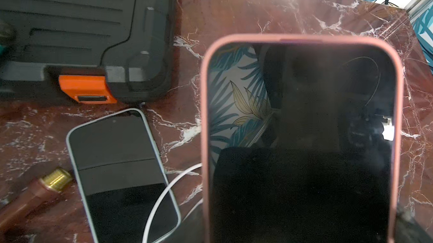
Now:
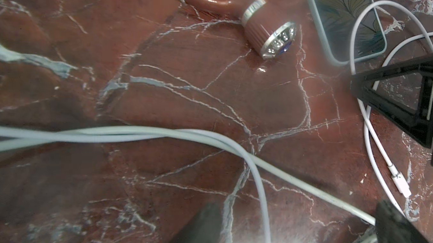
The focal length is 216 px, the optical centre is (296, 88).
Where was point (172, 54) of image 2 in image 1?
out of view
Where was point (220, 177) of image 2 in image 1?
out of view
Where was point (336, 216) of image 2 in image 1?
out of view
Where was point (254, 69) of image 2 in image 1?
out of view
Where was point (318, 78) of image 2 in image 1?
out of view
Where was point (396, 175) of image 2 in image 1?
out of view
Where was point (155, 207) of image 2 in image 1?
out of view
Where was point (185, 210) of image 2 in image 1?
out of view
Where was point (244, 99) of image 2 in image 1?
out of view
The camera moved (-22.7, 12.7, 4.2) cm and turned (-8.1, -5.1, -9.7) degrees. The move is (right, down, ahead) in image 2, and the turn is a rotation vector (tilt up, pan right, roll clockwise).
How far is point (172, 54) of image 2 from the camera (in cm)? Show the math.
Match in image 1: out of view, so can't triangulate
Estimated depth ~ 16.6 cm
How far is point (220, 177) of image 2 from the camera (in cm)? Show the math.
Match in image 1: out of view, so can't triangulate
Estimated depth ~ 16.0 cm
